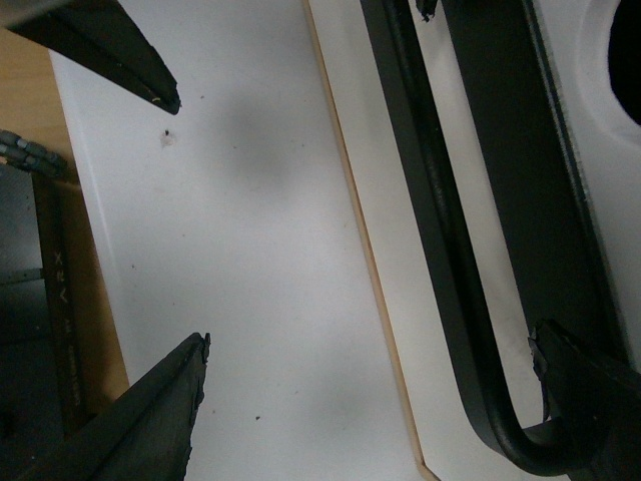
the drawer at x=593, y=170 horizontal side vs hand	right
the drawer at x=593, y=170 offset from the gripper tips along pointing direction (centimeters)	1.1
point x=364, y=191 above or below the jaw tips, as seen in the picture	above
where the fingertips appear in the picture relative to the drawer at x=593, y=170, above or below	below
